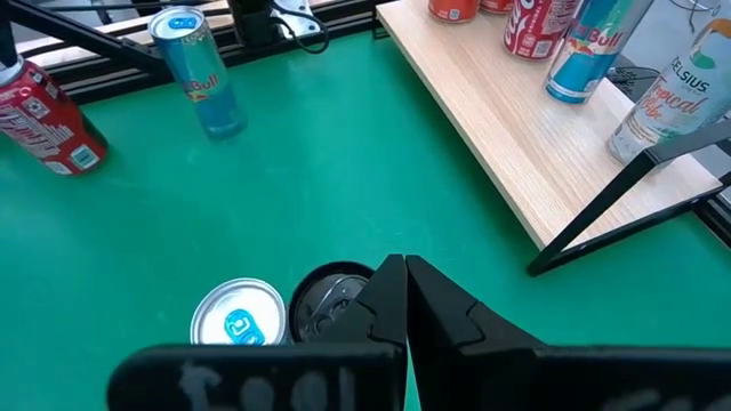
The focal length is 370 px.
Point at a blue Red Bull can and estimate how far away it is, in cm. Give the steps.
Pixel: (608, 18)
Edge pixels: (570, 27), (615, 56)
Size in pixels = √((615 − 570)² + (56 − 27)²) = 54 px
Actual size ≈ 5.2 cm
Depth = focal length × actual size / size in pixels = 370 × 5.2 / 54 = 35.6 cm
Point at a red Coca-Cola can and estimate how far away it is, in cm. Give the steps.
Pixel: (43, 121)
Edge pixels: (18, 143), (67, 97)
Size in pixels = √((67 − 18)² + (143 − 97)²) = 67 px
Actual size ≈ 6.2 cm
Depth = focal length × actual size / size in pixels = 370 × 6.2 / 67 = 34.2 cm
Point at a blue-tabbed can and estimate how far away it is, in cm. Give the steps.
Pixel: (178, 26)
Edge pixels: (179, 82), (221, 61)
Size in pixels = √((221 − 179)² + (82 − 61)²) = 47 px
Actual size ≈ 4.8 cm
Depth = focal length × actual size / size in pixels = 370 × 4.8 / 47 = 37.8 cm
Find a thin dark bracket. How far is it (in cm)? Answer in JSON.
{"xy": [554, 256], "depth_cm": 31.5}
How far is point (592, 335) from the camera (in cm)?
32.8
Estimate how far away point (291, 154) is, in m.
0.436
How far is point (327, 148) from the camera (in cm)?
44.0
